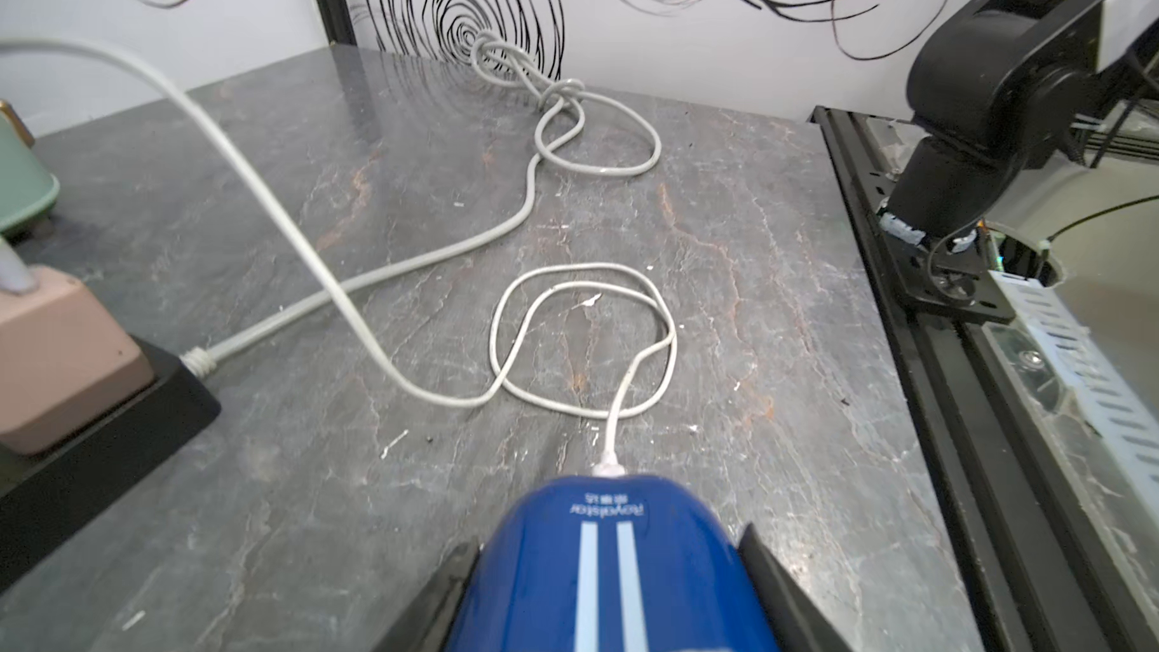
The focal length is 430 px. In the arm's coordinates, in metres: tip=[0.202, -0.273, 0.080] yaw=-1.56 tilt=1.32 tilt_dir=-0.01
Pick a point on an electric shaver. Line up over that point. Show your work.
Electric shaver: pixel (607, 582)
Going straight down, the gripper lands at: (607, 561)
Gap right in the picture ≈ -0.001 m
Gap up in the picture ≈ -0.011 m
Picture right, in the arm's axes = (cos(yaw), sin(yaw)) = (cos(-1.56), sin(-1.56)) = (0.011, -1.000)
Picture up, in the arm's axes = (-sin(yaw), cos(yaw)) = (1.000, 0.011)
Move = gap right · picture right + gap up · picture up = -0.001 · (0.011, -1.000) + (-0.011) · (1.000, 0.011) = (-0.011, 0.001) m
Goal = tip + move = (0.202, -0.273) + (-0.011, 0.001) = (0.191, -0.272) m
Distance to move = √((-0.011)² + 0.001²) = 0.011 m
Lined up before the move (within 0.02 m)? 0.011 < 0.02, so yes
